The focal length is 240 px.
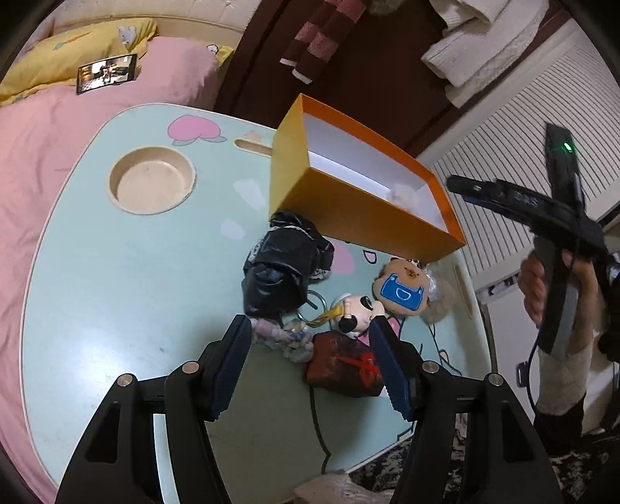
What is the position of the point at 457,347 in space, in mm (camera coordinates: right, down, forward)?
(217, 127, 278)

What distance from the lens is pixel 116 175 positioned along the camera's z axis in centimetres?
14.7

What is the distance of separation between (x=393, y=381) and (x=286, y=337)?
81 millimetres

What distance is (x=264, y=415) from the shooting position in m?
0.130

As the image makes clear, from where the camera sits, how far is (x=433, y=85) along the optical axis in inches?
22.94

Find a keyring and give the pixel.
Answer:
[357,310]

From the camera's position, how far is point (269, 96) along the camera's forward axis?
68.4 cm

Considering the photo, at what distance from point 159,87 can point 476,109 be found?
100.9cm

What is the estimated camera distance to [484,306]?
22.43 inches

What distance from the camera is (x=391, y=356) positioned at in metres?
0.083

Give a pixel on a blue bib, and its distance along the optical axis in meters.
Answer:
(403,289), 0.213 meters

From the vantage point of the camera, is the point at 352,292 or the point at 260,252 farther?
the point at 352,292

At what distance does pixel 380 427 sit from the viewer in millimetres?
165

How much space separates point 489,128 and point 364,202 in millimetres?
847

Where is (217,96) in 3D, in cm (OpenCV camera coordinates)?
(-31.7, -57.5, 65.3)

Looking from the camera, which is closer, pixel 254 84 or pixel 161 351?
pixel 161 351

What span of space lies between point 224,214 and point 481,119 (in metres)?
0.965

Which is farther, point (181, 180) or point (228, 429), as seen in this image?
point (181, 180)

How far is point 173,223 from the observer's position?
0.521ft
